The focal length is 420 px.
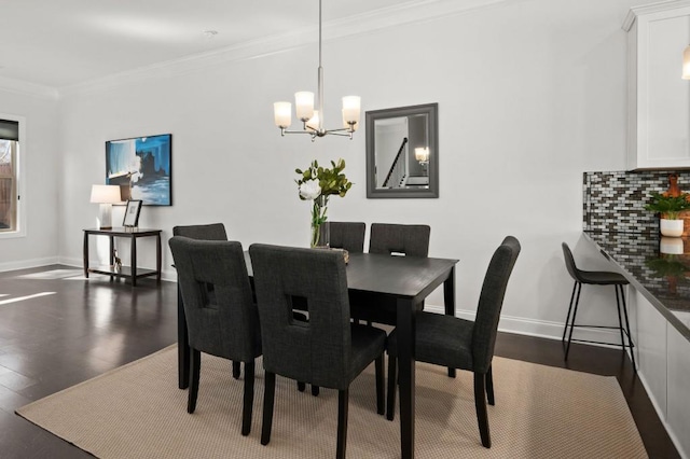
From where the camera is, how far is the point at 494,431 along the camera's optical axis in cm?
204

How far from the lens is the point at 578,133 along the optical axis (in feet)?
10.6

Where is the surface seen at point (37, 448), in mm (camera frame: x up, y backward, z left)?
(-999, -1898, 1401)

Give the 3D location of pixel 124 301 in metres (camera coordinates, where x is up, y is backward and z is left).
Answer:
(-0.78, -4.52, 2.39)

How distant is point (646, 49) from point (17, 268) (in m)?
8.06

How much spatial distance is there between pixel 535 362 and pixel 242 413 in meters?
1.99

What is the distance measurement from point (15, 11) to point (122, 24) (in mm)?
892

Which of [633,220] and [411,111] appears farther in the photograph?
[411,111]

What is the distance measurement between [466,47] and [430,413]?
296cm

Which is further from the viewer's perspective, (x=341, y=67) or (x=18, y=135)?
(x=18, y=135)

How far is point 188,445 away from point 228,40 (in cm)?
420

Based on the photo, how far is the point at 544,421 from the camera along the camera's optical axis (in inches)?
83.6

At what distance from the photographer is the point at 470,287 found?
12.2 ft

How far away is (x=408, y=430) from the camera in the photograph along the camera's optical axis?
174 centimetres

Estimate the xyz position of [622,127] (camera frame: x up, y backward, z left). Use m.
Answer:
(0.76, -3.10, -2.06)

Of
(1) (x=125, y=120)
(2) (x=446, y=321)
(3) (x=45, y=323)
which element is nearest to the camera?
(2) (x=446, y=321)

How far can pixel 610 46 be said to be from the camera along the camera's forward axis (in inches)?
123

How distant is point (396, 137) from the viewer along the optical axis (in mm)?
3928

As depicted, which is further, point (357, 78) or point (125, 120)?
point (125, 120)

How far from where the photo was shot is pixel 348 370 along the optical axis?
5.69 ft

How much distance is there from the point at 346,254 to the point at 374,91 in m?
2.13

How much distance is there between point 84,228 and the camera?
6473 mm

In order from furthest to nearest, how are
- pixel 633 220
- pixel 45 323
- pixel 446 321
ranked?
pixel 45 323 → pixel 633 220 → pixel 446 321
